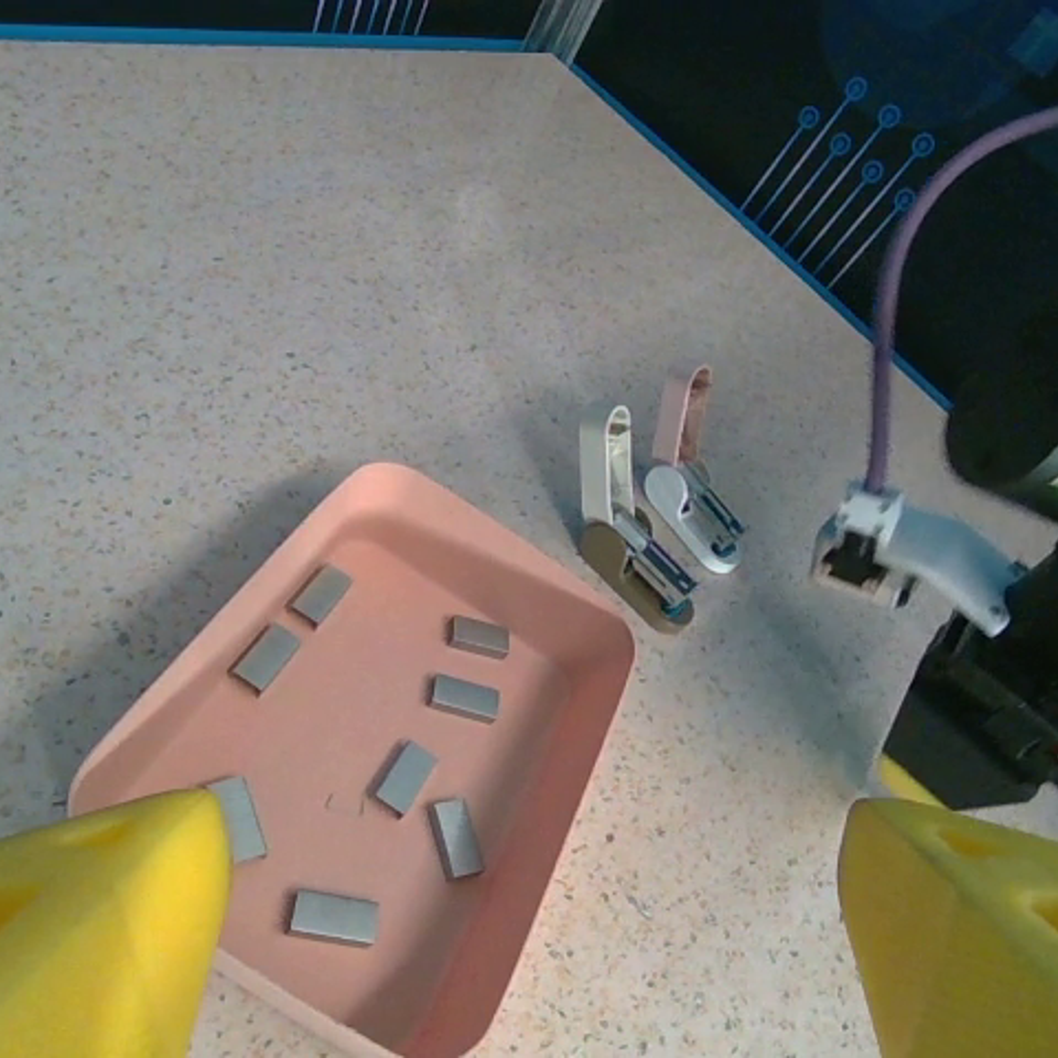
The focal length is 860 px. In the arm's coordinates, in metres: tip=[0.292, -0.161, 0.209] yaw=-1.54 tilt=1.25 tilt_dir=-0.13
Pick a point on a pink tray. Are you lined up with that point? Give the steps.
Pink tray: at (419, 992)
Going straight down, the gripper lands: below the image
Gap right in the image ≈ 0.054 m
Gap up in the image ≈ 0.035 m
Image right, in the arm's axes = (cos(yaw), sin(yaw)) = (cos(-1.54), sin(-1.54)) = (0.031, -1.000)
Image up, in the arm's axes = (-sin(yaw), cos(yaw)) = (1.000, 0.031)
Move = gap right × image right + gap up × image up = 0.054 × (0.031, -1.000) + 0.035 × (1.000, 0.031) = (0.037, -0.053) m
Target = tip + move = (0.292, -0.161) + (0.037, -0.053) = (0.329, -0.214) m
Length of the move = √(0.037² + (-0.053)²) = 0.065 m
Lined up (within 0.02 m)? 0.065 ≥ 0.02, so no
